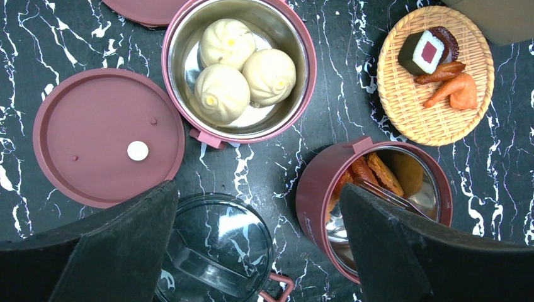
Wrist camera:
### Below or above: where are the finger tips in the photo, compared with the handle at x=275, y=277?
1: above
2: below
1

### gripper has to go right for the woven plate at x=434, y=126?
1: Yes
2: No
1

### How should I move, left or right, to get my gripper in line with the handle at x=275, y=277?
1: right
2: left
1

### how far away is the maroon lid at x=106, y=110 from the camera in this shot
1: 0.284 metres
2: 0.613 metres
1

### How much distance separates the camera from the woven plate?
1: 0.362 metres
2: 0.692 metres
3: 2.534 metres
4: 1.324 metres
1

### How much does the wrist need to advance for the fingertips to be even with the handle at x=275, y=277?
0.015 metres

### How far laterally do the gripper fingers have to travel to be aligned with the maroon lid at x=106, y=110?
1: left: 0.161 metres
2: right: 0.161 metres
1

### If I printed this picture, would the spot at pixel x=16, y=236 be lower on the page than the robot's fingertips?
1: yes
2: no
1

